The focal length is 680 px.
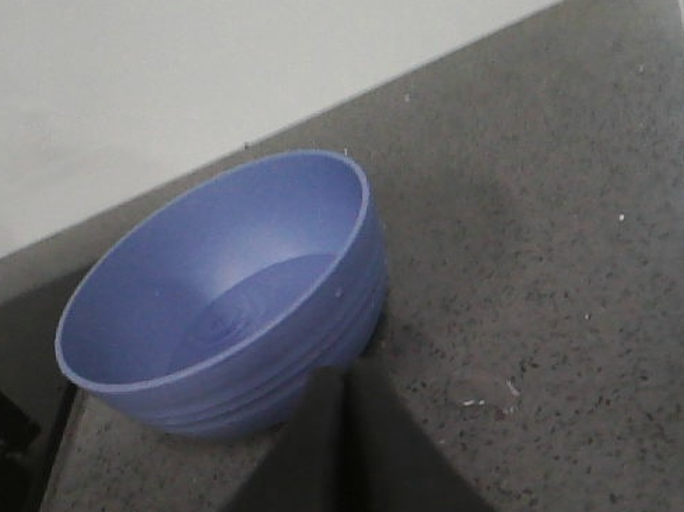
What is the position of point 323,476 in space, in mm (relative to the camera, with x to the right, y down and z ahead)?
(-2, 25, 80)

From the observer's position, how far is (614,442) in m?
0.23

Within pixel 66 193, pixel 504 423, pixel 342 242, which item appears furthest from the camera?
pixel 66 193

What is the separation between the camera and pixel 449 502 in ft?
0.24

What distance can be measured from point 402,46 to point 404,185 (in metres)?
0.19

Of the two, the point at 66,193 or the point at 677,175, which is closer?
the point at 677,175

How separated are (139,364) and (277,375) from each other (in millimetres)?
102

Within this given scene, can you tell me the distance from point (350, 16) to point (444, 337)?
329 millimetres

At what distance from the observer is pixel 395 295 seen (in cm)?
33.9

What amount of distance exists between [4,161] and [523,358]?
0.47 meters

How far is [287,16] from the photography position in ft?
1.74

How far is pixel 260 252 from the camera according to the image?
39.1cm

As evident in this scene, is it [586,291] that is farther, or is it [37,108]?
[37,108]

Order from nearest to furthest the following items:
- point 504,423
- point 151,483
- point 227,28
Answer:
1. point 504,423
2. point 151,483
3. point 227,28

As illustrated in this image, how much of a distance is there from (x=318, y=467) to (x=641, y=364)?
200 mm

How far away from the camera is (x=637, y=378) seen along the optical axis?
24.4 cm

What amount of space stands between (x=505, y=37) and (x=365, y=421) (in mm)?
481

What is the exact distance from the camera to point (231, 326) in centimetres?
35.7

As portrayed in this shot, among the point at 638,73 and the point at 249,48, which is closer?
the point at 638,73

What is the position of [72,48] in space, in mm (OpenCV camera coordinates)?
(-206, -159, 522)

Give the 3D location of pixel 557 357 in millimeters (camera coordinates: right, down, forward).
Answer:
(83, 39, 267)

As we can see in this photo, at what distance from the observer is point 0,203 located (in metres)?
0.58

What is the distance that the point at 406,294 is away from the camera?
1.101 ft
